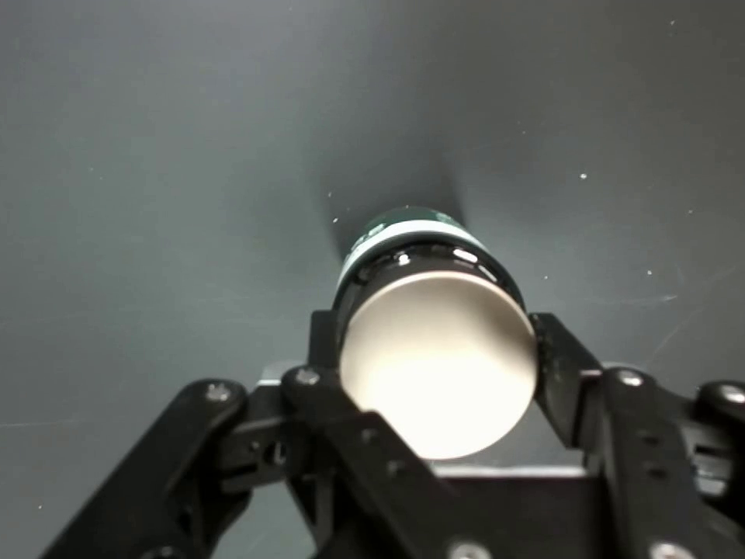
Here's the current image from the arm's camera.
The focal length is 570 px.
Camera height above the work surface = 285 millimetres
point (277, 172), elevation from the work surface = 0 millimetres
